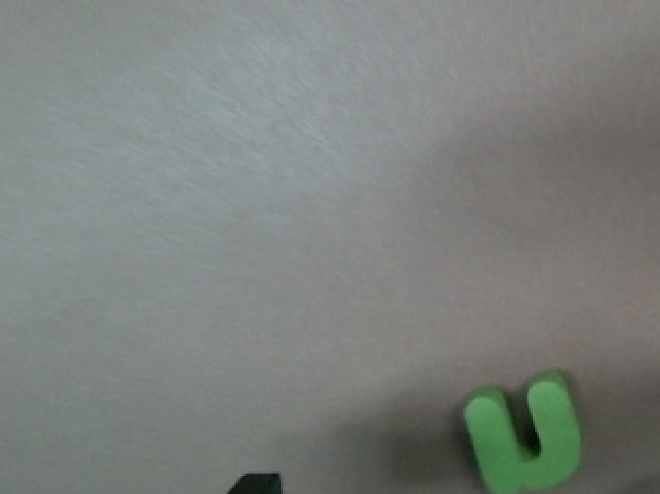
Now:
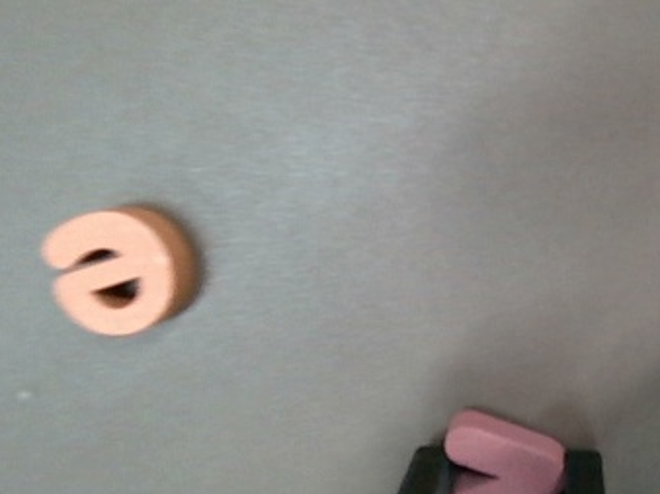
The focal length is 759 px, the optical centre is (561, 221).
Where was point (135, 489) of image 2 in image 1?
out of view
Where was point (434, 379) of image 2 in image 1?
out of view
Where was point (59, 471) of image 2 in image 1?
out of view
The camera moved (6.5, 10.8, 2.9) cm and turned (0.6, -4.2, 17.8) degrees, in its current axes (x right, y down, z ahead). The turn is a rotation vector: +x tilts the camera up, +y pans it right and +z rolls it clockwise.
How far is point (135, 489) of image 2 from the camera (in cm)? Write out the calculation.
In image 1: out of view, so can't triangulate
Estimated depth ≈ 16.5 cm
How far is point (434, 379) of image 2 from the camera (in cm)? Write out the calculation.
In image 1: out of view, so can't triangulate
Estimated depth ≈ 15.7 cm
